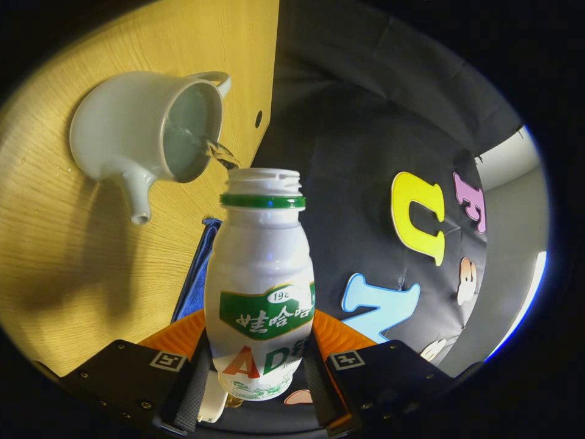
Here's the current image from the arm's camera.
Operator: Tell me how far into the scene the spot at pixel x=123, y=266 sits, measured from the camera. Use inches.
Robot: ~5.4 inches
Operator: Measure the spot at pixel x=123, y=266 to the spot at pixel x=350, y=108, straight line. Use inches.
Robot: ~27.7 inches
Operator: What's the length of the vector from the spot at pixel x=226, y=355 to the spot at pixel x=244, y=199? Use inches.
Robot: ~3.5 inches
